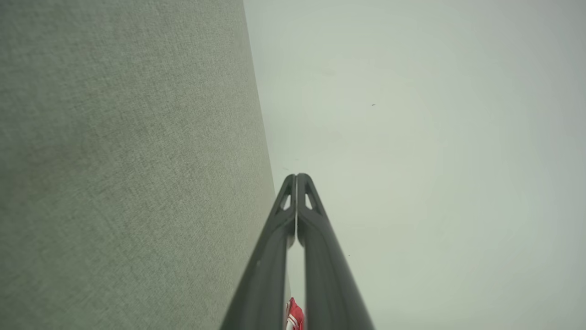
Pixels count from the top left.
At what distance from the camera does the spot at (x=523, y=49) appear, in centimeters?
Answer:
Estimated at 38.8 centimeters.
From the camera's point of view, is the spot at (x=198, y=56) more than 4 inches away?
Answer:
Yes
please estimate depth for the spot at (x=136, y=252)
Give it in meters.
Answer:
I'd say 0.152 meters.
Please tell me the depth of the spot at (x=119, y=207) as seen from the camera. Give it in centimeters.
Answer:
14.0 centimeters, roughly.
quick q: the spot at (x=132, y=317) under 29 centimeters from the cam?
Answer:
Yes
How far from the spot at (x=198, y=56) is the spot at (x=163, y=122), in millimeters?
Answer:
I get 97 millimeters.
